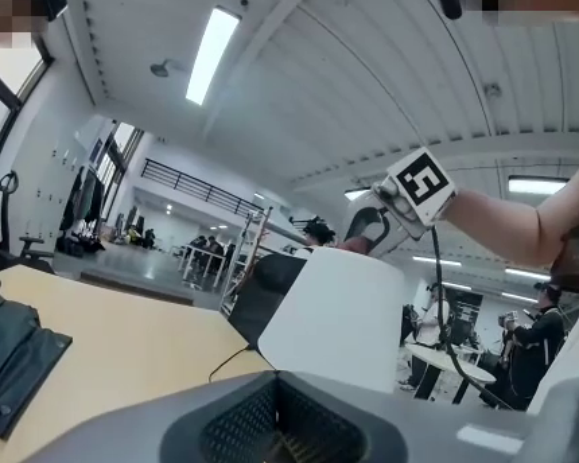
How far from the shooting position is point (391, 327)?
0.764 feet

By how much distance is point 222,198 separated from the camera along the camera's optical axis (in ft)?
15.996

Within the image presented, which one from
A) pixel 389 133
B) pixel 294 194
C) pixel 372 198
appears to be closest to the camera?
pixel 372 198

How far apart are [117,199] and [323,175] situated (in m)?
4.990

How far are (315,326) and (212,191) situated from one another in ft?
16.745

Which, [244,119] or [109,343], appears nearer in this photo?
[109,343]

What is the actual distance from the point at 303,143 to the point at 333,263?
9.752 feet

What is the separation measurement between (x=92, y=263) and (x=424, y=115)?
4.722 metres

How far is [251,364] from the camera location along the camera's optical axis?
0.554 m

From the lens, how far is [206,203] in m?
4.731

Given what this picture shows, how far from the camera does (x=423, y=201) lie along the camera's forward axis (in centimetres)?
24.7

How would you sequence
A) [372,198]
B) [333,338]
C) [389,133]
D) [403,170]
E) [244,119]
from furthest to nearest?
[244,119] > [389,133] > [372,198] > [403,170] > [333,338]

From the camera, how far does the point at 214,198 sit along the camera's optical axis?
188.87 inches

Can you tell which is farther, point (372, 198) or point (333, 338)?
point (372, 198)

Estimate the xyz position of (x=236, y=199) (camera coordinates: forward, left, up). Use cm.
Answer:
(504.0, 131.4, 81.4)

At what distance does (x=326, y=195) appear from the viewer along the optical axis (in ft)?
13.908

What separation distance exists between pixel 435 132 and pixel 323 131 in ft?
4.215

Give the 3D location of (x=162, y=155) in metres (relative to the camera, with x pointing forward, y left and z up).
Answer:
(4.656, 3.182, 2.068)

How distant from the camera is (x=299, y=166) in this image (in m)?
3.582

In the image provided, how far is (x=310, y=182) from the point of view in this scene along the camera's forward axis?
375.6 cm

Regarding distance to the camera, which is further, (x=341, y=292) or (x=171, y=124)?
(x=171, y=124)

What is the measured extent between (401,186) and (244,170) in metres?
3.839

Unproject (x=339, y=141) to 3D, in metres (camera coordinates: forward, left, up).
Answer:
(2.651, -0.666, 1.192)
